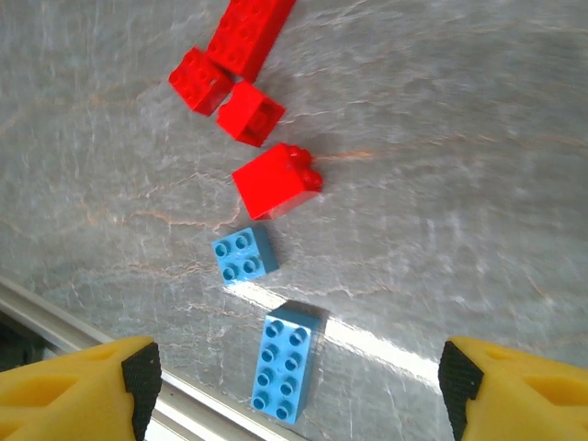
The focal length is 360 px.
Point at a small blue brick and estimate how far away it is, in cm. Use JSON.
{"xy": [243, 253], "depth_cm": 22.9}
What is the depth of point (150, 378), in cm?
8.8
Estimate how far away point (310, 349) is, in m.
0.223
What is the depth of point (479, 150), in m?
0.196
